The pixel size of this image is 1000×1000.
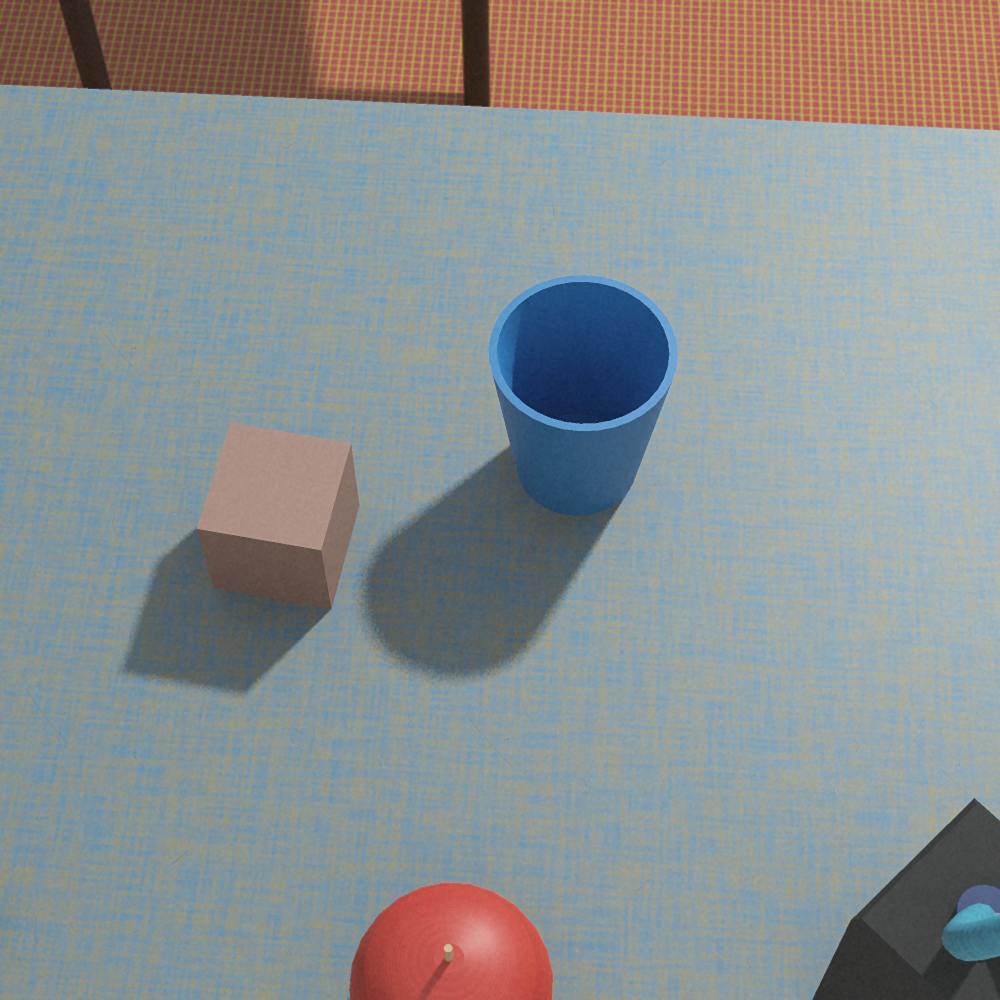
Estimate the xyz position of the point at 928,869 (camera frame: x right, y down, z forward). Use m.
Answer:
(0.125, 0.108, 0.562)

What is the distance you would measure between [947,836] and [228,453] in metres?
0.29

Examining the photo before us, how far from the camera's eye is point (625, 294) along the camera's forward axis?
698 mm

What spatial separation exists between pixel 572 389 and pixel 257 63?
1.39 m

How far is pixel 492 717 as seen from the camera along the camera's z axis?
27.40 inches

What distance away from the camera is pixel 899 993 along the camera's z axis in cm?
56.2

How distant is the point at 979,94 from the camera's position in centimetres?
201.7

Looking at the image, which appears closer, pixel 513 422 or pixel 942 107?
pixel 513 422

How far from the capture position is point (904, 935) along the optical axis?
552 mm

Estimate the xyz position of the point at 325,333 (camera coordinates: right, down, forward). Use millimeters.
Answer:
(-71, -68, 782)

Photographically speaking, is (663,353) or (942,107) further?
(942,107)

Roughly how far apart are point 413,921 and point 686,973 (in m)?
0.11

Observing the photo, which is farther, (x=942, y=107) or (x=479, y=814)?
(x=942, y=107)

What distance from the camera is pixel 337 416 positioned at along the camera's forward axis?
2.499ft

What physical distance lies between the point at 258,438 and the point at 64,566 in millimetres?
94

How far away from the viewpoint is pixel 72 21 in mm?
1816

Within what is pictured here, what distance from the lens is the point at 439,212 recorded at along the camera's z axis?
32.01 inches
